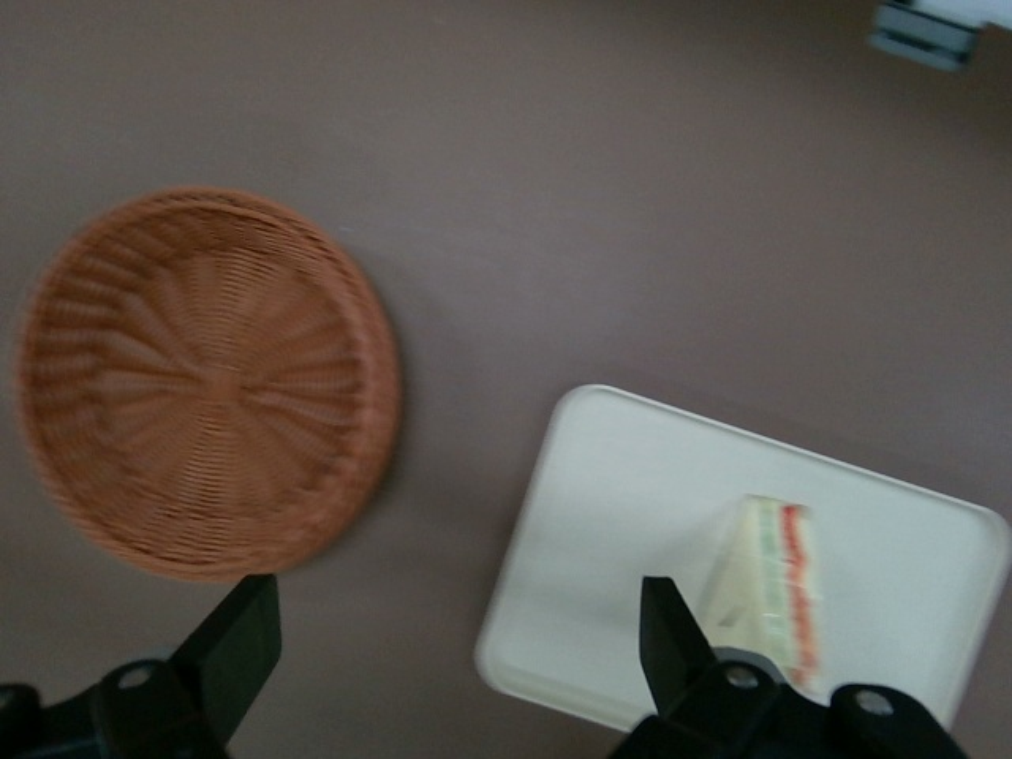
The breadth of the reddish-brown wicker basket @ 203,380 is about 0.291 m.
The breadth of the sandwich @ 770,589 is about 0.084 m.
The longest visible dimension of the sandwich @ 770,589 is 0.120 m.
